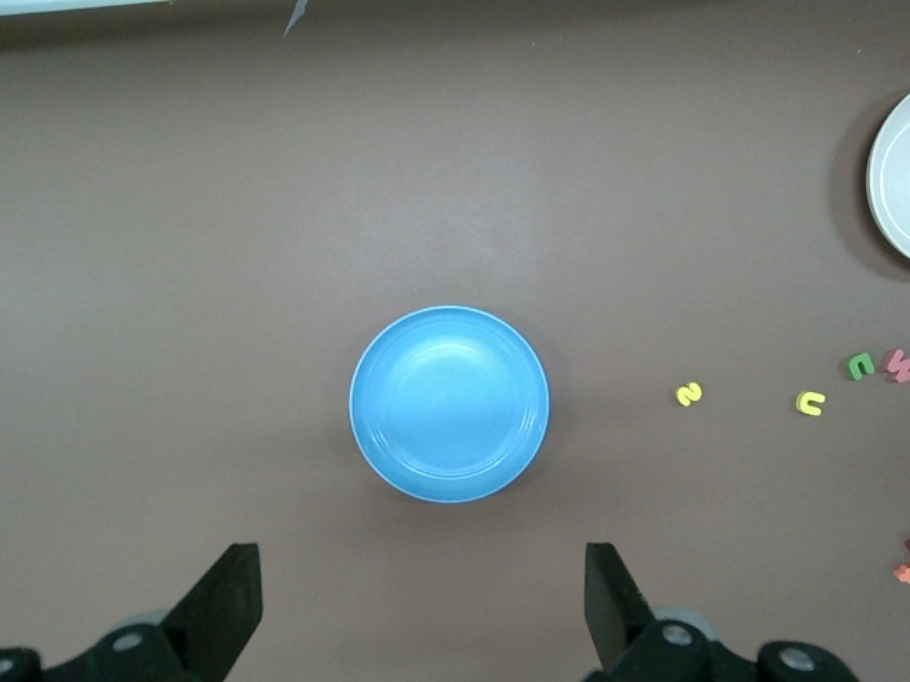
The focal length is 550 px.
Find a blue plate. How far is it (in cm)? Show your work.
Location: (450, 397)
Opposite edges: (350, 404), (548, 404)
Apparent size = 548 − 350 = 198 px
Real size ≈ 19.6 cm
Distance = focal length × real size ÷ apparent size = 550 × 19.6 ÷ 198 = 54.4 cm
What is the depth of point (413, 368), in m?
0.561
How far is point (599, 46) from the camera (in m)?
0.548
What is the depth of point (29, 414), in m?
0.567
